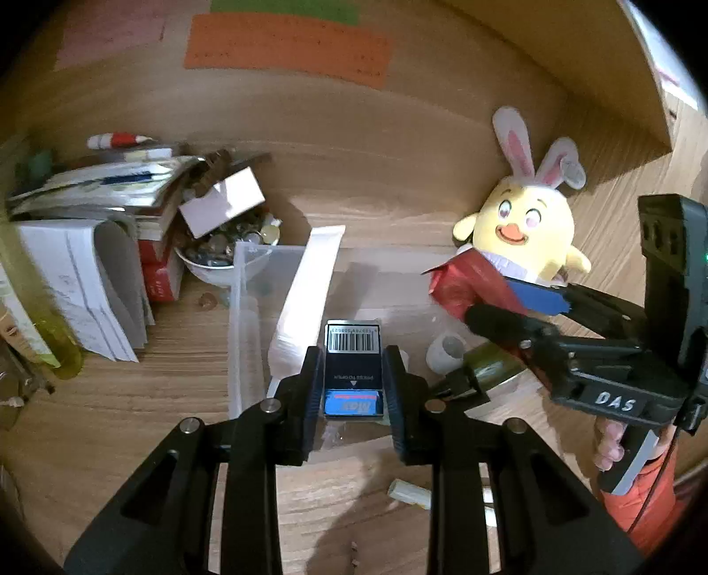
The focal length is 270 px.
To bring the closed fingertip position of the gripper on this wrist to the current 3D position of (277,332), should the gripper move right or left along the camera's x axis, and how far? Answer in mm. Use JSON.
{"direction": "left", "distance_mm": 54}

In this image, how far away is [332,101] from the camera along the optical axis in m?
0.236

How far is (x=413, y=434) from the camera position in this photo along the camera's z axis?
0.230ft

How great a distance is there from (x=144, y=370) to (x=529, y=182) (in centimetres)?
48.5

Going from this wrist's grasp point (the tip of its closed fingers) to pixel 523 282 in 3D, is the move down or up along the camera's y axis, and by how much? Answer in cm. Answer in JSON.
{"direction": "up", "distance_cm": 3.8}

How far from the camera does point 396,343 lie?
264 mm

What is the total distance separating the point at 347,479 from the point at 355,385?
10.3 cm

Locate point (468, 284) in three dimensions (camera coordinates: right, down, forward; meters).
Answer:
(0.066, -0.001, 0.147)

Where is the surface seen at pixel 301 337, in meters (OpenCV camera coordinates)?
(-0.037, 0.036, 0.187)

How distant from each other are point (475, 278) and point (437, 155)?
241 millimetres

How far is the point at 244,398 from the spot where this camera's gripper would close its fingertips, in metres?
0.059

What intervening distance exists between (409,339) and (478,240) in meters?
0.194

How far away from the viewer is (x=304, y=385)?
9.1cm

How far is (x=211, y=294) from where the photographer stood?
0.248 m

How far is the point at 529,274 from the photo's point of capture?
284mm

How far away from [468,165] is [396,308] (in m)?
0.234

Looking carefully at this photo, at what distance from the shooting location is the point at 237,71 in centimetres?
18.2

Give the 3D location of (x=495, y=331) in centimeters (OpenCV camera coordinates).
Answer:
(7.6, 2.4, 13.1)

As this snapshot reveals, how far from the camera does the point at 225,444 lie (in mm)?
65

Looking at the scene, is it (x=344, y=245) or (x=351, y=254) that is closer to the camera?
(x=351, y=254)

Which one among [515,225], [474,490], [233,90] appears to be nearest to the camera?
[474,490]

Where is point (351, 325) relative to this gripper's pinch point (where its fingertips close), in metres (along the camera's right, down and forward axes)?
(-0.001, -0.015, 0.005)

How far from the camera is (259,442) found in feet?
0.203

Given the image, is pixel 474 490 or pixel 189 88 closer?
pixel 474 490

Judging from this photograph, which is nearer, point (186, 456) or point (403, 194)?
point (186, 456)

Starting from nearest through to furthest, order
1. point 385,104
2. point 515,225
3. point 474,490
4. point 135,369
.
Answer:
point 474,490, point 135,369, point 385,104, point 515,225

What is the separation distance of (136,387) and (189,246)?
13.4 cm
